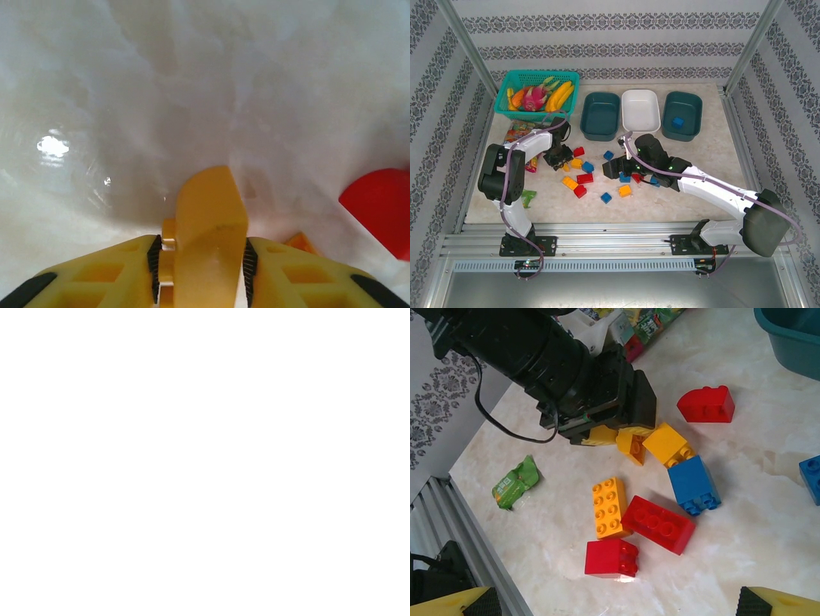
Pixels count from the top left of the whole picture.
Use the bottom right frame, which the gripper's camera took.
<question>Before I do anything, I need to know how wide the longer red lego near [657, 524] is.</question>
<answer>3.1 cm</answer>
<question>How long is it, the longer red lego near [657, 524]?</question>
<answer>6.7 cm</answer>
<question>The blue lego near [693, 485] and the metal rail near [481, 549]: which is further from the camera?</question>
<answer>The metal rail</answer>
